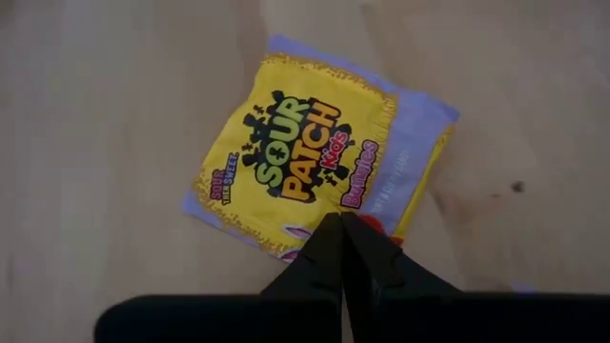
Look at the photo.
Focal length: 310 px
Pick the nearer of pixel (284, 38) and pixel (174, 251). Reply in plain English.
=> Should be pixel (174, 251).
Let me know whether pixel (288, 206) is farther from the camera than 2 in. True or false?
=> true
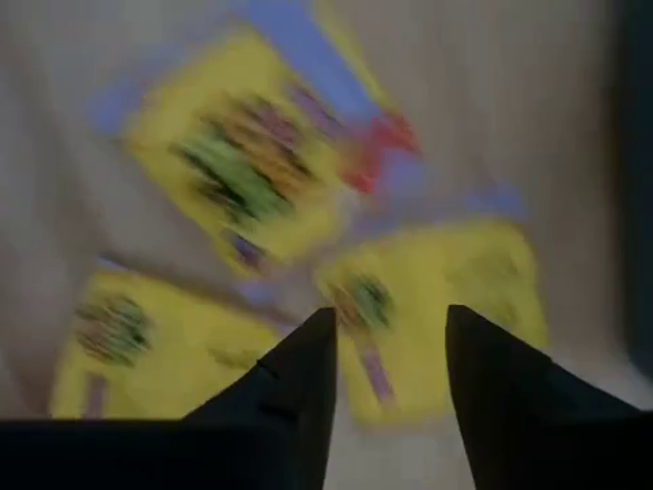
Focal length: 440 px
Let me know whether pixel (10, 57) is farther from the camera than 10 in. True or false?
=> false
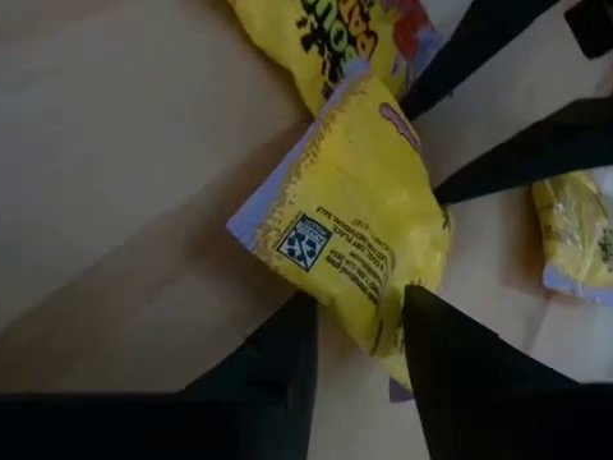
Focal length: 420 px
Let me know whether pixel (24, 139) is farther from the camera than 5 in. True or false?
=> false
